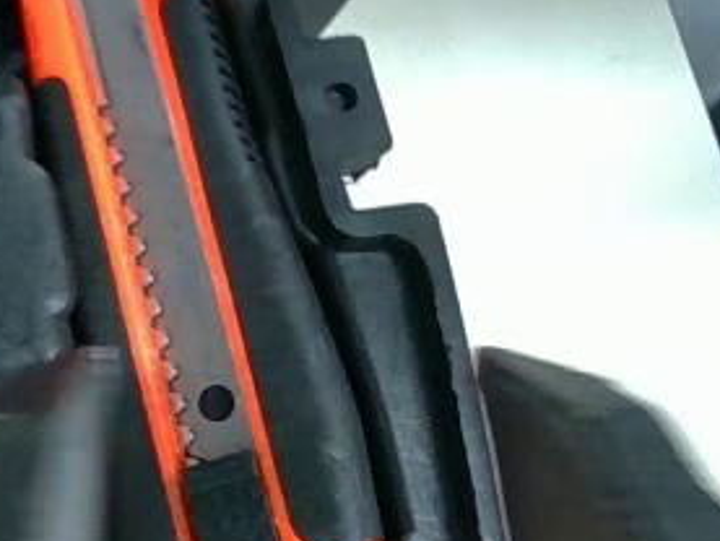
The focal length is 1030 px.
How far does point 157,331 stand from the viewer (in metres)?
0.145

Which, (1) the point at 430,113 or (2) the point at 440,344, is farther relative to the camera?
(1) the point at 430,113

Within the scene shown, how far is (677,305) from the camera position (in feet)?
0.640

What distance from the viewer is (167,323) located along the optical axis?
14.5 cm

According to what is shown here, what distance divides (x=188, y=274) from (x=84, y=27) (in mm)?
41

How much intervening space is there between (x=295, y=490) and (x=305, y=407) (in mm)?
12

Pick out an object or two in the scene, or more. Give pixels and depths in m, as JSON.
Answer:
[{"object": "orange-and-black utility knife", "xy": [211, 355], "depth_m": 0.145}]

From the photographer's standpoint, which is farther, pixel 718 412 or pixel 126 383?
pixel 718 412

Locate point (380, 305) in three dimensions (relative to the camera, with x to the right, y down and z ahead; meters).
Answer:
(0.002, 0.005, 0.152)

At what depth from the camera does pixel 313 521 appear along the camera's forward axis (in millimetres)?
142

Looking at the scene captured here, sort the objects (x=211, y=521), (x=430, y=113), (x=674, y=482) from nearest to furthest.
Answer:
(x=674, y=482) < (x=211, y=521) < (x=430, y=113)

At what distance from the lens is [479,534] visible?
0.144 m

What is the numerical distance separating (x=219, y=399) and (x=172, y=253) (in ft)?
0.072

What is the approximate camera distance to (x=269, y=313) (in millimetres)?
148

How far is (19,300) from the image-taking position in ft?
0.439

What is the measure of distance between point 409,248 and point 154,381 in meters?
0.042

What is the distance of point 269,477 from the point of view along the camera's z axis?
5.62 inches

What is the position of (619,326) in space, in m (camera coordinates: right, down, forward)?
(0.045, 0.010, 0.189)
